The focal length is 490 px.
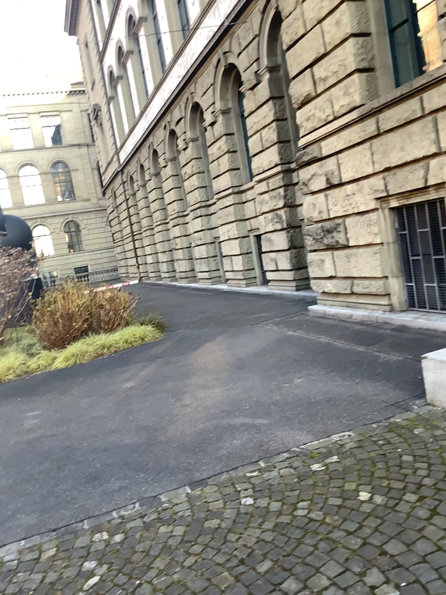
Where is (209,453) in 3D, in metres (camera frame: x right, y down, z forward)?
(-0.10, 1.29, 3.92)

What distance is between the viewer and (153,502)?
10.8ft

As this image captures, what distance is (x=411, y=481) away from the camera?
2.97 m

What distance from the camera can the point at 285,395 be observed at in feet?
16.2

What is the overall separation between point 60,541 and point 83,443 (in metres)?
1.55

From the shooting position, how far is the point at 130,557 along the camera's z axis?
8.96ft

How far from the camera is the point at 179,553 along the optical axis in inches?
106

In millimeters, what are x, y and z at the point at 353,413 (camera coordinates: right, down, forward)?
(1114, 1041, 4172)

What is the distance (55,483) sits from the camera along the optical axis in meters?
3.86

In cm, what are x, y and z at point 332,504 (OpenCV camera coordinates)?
(64, 125, 287)

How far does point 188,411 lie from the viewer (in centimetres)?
498

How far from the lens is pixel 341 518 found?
272 cm

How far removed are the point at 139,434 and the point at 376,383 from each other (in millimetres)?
2279

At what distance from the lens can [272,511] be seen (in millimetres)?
2914

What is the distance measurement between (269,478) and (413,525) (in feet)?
3.37
